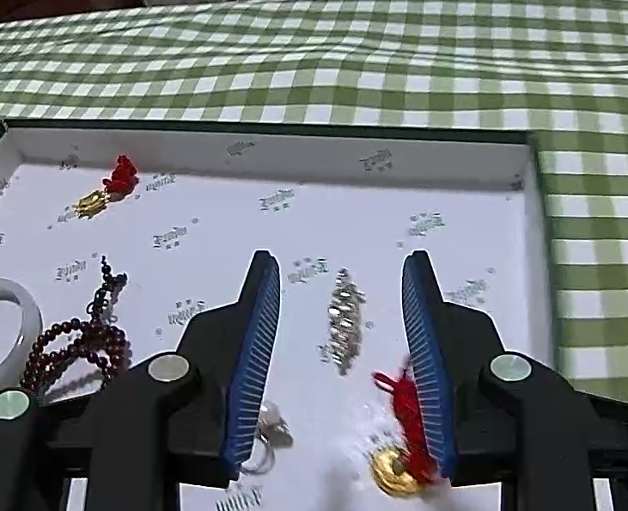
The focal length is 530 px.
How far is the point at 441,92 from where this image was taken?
0.297 m

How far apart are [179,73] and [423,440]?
30.0 centimetres

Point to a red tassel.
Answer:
(409,409)

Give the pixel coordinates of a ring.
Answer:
(269, 434)

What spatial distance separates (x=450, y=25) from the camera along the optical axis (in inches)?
15.11

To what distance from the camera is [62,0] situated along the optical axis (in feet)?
5.724

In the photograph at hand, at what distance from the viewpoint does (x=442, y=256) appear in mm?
239

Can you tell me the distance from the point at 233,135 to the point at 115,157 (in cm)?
8.6

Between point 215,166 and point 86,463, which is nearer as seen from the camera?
point 86,463

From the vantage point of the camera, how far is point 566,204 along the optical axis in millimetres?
245

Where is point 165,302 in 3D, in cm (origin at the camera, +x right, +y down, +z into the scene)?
(-7.1, 2.4, 24.8)

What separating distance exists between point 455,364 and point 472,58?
12.33 inches

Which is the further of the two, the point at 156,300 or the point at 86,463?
the point at 156,300

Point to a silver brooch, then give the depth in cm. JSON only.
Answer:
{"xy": [344, 323], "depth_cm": 22.8}

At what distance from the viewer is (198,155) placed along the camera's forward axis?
286mm

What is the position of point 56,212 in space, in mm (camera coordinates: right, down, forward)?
(-156, -20, 295)

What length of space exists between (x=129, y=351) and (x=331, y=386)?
9.4cm

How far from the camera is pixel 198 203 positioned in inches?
11.10

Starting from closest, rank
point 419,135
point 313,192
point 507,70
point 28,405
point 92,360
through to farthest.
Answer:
point 28,405, point 92,360, point 419,135, point 313,192, point 507,70

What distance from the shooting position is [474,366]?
86 mm
